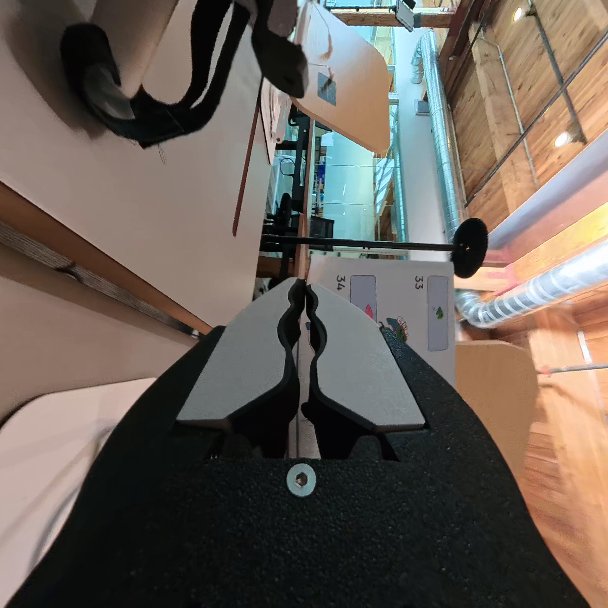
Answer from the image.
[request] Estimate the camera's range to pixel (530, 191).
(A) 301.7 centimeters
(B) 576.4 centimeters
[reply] (A)
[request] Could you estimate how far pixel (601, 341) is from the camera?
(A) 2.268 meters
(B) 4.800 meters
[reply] (A)
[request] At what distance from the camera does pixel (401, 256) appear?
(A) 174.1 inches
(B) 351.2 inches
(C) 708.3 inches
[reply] (A)
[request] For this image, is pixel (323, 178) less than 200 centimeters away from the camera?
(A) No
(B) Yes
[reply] (A)
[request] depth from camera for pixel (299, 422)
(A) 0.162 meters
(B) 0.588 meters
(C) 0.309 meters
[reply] (A)
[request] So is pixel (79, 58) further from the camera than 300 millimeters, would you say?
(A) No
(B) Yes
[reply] (A)
